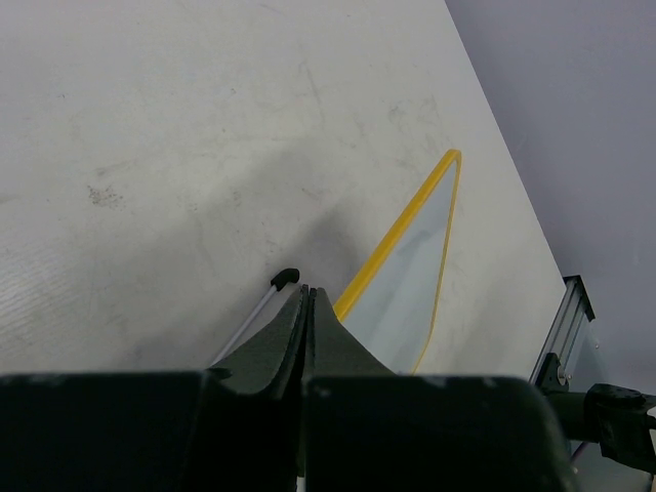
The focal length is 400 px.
* **point column 145, row 154-point column 443, row 82 closer to camera:** point column 145, row 154
* **point column 476, row 82-point column 256, row 149 closer to camera:** point column 256, row 149
* **point column 283, row 116 depth (from camera):** 35.9 centimetres
* **lens-to-point column 230, row 138 distance:** 31.6 centimetres
* **point column 216, row 36 distance from lens:** 32.7 centimetres
* **Euclidean point column 476, row 82–point column 443, row 82:** 10.9 centimetres
